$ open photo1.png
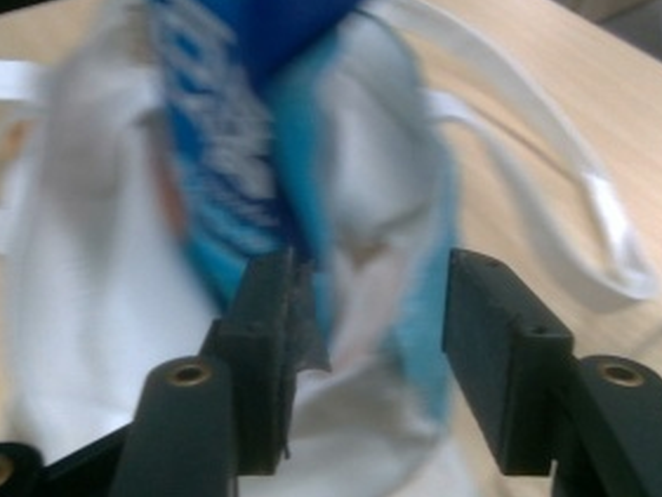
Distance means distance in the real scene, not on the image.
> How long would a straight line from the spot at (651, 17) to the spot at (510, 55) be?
I'd say 174.1cm.
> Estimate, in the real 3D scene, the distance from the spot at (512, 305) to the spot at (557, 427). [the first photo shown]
That's roughly 1.9cm.
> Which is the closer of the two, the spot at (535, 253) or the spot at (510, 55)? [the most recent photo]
The spot at (535, 253) is closer.
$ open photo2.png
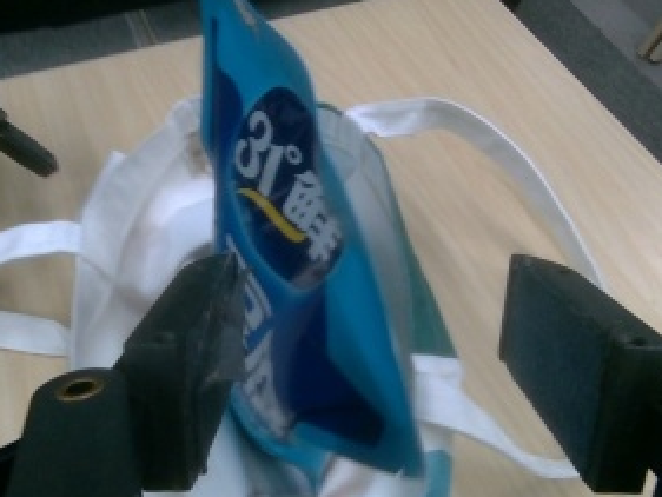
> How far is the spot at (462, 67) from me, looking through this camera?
It's roughly 51.1cm from the lens.
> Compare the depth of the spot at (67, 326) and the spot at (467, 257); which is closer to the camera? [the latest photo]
The spot at (67, 326) is in front.
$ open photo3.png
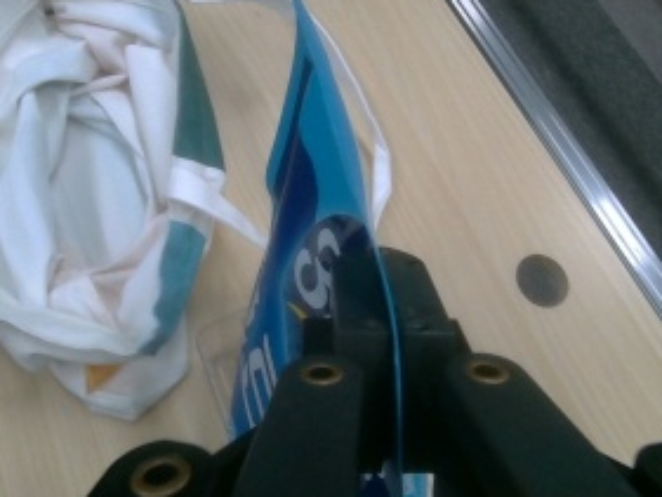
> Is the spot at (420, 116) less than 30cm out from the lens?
No.
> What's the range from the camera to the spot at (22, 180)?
It's about 35.9cm away.
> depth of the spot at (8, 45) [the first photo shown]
39.4cm, roughly.
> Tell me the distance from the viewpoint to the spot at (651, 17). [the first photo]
I'd say 175.9cm.
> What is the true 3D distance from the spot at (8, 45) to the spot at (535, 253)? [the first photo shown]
approx 41.7cm
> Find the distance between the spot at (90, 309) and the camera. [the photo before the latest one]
Roughly 27.9cm from the viewpoint.
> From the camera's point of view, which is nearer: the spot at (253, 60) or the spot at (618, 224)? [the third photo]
Should be the spot at (253, 60).
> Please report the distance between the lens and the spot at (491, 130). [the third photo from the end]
Depth: 37.5cm.
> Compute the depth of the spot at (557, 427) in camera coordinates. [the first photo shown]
It's roughly 7.3cm from the lens.
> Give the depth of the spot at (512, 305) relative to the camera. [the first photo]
8.0cm, roughly.
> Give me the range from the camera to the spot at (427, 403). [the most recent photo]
Maybe 8.0cm.
